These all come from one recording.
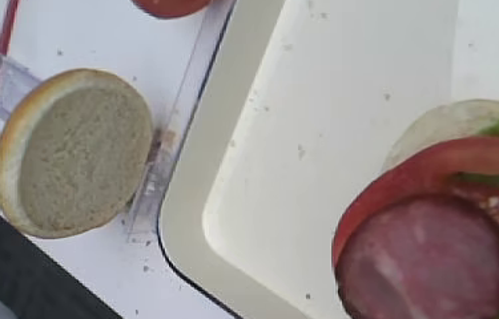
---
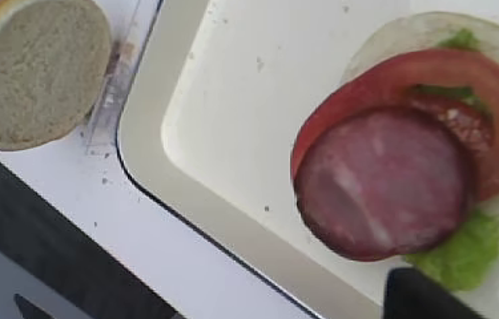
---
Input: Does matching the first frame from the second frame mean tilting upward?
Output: yes
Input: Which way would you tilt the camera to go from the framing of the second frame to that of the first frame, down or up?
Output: up
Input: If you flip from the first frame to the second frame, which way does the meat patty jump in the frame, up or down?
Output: up
